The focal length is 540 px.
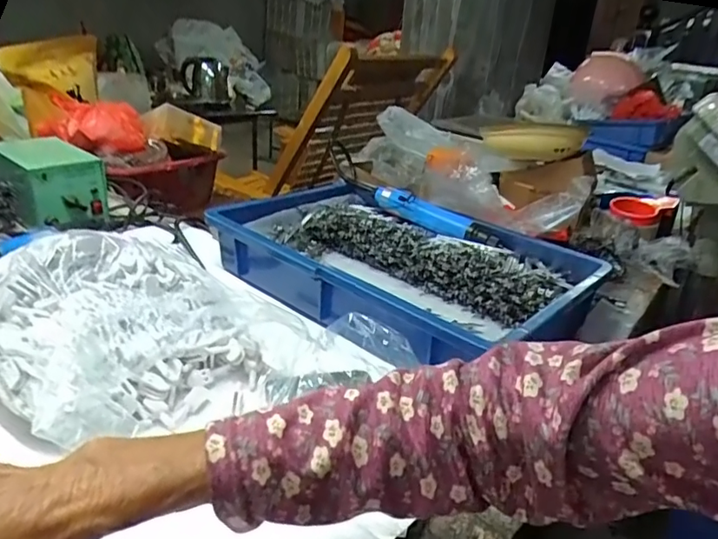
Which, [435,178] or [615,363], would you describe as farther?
[435,178]

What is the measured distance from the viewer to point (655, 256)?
80.2cm

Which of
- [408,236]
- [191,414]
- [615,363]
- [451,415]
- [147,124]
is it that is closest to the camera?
[615,363]

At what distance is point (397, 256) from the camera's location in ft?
2.396

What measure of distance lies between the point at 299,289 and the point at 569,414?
1.509ft

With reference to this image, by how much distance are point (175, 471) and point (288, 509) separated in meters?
0.056

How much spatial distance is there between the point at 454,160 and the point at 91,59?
3.325ft

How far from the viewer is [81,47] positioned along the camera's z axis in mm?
1343

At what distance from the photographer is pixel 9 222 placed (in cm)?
83.9

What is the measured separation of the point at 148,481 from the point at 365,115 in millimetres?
1602

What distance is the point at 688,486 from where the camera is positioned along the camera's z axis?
0.759 feet

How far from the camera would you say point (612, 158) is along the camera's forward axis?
60.20 inches

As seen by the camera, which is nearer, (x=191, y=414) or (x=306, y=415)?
(x=306, y=415)

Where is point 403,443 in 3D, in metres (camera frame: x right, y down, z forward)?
(0.022, 0.087, 0.267)

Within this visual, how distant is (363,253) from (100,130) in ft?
2.280

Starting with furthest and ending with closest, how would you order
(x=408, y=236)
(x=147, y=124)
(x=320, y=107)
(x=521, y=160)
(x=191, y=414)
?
(x=320, y=107), (x=147, y=124), (x=521, y=160), (x=408, y=236), (x=191, y=414)

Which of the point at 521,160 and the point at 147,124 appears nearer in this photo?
the point at 521,160

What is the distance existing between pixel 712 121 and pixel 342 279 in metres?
0.489

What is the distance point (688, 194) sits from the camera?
701 millimetres

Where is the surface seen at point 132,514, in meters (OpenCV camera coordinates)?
(-0.095, 0.103, 0.235)

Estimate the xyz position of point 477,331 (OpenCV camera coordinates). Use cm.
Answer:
(13.5, 7.0, 59.8)

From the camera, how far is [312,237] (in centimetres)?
82.2

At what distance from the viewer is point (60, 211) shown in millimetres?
809
